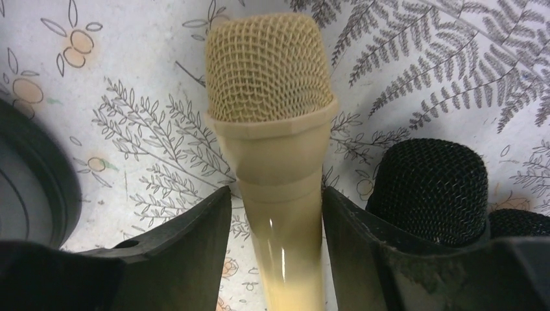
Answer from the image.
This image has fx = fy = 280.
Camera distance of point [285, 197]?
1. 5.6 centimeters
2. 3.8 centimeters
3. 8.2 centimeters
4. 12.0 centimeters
4.

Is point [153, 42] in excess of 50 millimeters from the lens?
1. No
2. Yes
2.

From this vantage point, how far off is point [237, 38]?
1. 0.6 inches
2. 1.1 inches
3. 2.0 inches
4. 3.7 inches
4.

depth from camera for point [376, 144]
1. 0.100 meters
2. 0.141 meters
2.

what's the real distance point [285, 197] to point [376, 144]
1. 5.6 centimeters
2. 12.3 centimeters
1.

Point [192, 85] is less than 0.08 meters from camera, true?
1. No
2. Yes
1.

